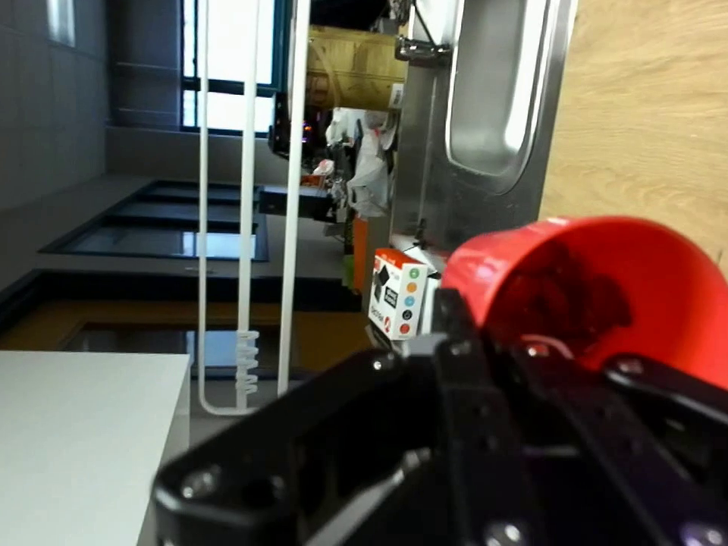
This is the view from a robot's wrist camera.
Prompt: From the camera's point of view, which is nearer: the spot at (36,197) or the cup @ (688,296)?
Response: The cup @ (688,296)

Prompt: closest to cam between the spot at (28,50) and the spot at (106,111)?
Response: The spot at (28,50)

Prompt: Determine the distance from the spot at (28,50) to the cup @ (688,296).
Response: 14.0ft

Prompt: Which is more close to camera, the spot at (33,71) or the spot at (666,185)?
Response: The spot at (666,185)

Prompt: Is the spot at (108,92) farther from the camera than the spot at (469,224), or is it the other way around?
Response: The spot at (108,92)

